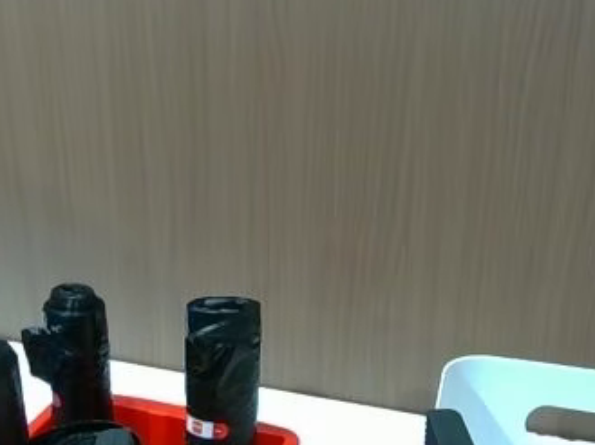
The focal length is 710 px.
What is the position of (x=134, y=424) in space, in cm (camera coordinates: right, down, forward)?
(-11.3, 14.0, 49.1)

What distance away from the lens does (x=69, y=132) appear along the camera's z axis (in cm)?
63.2

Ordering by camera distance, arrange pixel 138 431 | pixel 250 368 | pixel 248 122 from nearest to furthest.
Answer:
pixel 250 368
pixel 138 431
pixel 248 122

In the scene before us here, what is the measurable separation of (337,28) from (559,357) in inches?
12.31

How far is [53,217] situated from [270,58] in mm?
264

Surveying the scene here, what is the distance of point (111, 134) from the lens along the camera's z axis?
0.622 metres

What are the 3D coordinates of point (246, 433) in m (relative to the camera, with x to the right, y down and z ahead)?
(-0.031, 0.129, 0.437)

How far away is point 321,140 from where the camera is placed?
22.54 inches

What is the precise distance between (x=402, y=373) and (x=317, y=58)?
0.275m

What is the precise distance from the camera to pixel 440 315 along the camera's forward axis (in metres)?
0.592

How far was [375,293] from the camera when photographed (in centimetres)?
60.1

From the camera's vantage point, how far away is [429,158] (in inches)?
21.83

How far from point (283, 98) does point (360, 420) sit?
0.919 feet

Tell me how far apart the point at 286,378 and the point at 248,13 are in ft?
1.055

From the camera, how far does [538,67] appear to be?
51.4 cm

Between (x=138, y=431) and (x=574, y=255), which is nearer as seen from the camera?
(x=138, y=431)

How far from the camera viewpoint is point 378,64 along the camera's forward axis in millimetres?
543

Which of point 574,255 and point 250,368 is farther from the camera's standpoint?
point 574,255

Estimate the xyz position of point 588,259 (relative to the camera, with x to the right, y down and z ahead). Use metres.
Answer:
(0.219, 0.028, 0.545)

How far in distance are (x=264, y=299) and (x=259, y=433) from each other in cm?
17.9

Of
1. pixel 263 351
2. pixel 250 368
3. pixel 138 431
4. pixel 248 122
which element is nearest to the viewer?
pixel 250 368

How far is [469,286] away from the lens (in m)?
0.577

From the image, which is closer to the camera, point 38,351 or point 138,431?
point 38,351
